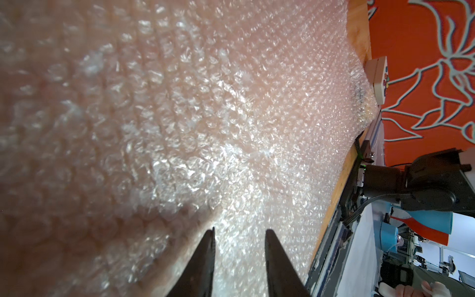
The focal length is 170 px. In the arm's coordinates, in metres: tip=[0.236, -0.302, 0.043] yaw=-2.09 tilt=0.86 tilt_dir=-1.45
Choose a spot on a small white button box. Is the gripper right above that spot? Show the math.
Small white button box: pixel (377, 77)
Going straight down, the gripper lands at: (215, 223)
Error right in the image ~ 0.375 m
Error up in the image ~ 0.178 m
Image right, in the arm's axes = (cos(yaw), sin(yaw)) = (cos(-2.09), sin(-2.09)) = (-0.496, -0.868)
Image up, in the arm's axes = (-sin(yaw), cos(yaw)) = (0.868, -0.496)
Move = error right * image right + error up * image up = 0.375 * (-0.496, -0.868) + 0.178 * (0.868, -0.496) = (-0.031, -0.414) m
New position = tip + move = (0.236, -0.302) + (-0.031, -0.414) = (0.205, -0.716) m
Distance to move = sqrt((-0.031)**2 + (-0.414)**2) = 0.415 m
Lined up (within 0.02 m)? 0.415 >= 0.02, so no
